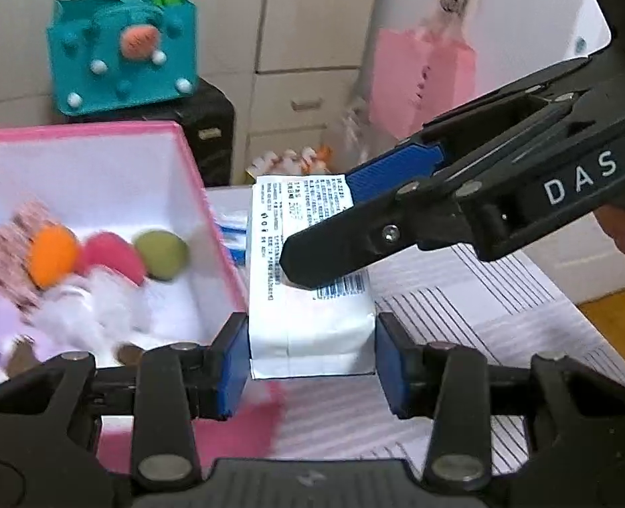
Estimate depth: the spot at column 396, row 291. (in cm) about 44.8 cm
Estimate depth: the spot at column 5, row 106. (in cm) about 91.3 cm
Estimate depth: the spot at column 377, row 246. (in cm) about 14.0 cm
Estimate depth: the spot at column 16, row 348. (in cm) about 26.5 cm
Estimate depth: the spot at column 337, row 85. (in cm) about 137.3 cm
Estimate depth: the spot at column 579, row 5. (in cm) about 73.4 cm
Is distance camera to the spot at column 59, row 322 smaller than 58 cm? yes
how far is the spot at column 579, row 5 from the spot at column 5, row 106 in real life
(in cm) about 119.2 cm
